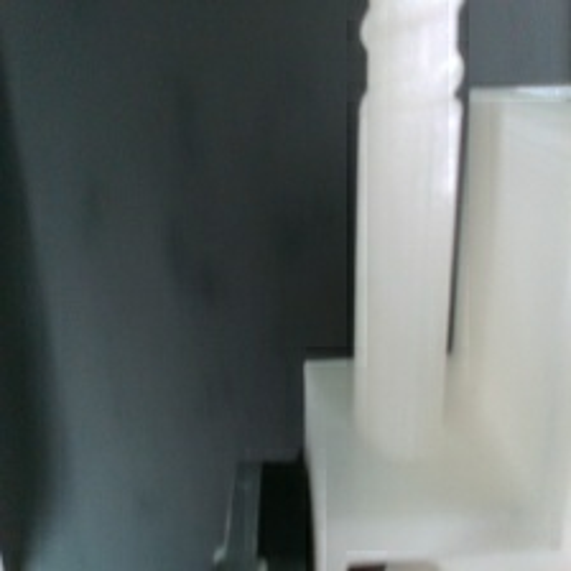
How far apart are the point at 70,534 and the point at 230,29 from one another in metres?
0.127

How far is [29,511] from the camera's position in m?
0.160

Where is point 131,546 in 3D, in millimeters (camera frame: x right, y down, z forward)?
(-63, 60, 162)

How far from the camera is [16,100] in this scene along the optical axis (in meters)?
0.144

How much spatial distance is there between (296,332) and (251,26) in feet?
0.211

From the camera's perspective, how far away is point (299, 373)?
6.08 inches

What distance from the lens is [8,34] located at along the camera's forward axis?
0.462 feet

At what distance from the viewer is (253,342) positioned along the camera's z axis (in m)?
0.153

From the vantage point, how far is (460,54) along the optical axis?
0.143 meters

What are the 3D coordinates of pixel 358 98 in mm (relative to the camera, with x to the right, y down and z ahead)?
(25, -37, 144)

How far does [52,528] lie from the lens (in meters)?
0.161

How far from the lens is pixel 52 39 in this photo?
0.141m

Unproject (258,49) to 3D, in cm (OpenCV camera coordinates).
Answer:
(-1.1, -4.6, 14.2)

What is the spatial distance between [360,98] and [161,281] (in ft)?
0.270

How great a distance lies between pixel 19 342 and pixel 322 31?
5.14 inches

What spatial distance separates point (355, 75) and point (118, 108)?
85 millimetres

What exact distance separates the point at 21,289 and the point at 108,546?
2.57 inches

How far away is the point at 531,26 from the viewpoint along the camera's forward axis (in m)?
0.141
